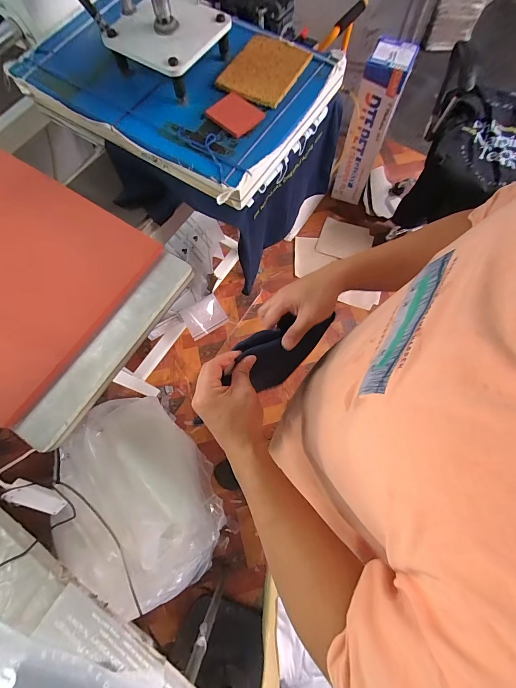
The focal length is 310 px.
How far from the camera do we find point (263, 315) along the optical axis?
48.2 centimetres

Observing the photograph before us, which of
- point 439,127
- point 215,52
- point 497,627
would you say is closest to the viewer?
point 497,627

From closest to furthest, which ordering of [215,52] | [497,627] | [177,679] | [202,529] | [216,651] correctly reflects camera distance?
1. [497,627]
2. [177,679]
3. [215,52]
4. [202,529]
5. [216,651]

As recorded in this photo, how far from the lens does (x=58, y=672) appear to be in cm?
48.9

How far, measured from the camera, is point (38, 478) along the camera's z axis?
31.01 inches

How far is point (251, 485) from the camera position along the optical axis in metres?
0.339

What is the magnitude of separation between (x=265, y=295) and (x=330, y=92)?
37.13 inches

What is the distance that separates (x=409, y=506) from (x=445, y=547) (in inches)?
0.99

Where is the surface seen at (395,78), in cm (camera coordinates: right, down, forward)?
(52.1, -100.8, 116.7)

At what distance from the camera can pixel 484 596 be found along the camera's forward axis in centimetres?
13.6

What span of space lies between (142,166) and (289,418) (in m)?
0.630

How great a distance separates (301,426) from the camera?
45.4 centimetres

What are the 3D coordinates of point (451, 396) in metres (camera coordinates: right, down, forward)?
(0.111, 0.030, 0.177)

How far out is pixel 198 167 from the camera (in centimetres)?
58.8

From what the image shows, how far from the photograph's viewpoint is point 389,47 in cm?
116.7

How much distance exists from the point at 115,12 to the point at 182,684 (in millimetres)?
1414

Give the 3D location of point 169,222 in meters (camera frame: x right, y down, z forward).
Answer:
(-0.213, -0.291, 0.737)

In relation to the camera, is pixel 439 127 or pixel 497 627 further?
pixel 439 127

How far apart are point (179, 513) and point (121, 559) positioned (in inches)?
7.81

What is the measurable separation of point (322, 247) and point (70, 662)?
170.7cm

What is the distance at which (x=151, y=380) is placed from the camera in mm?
1462

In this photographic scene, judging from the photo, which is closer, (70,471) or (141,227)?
(141,227)
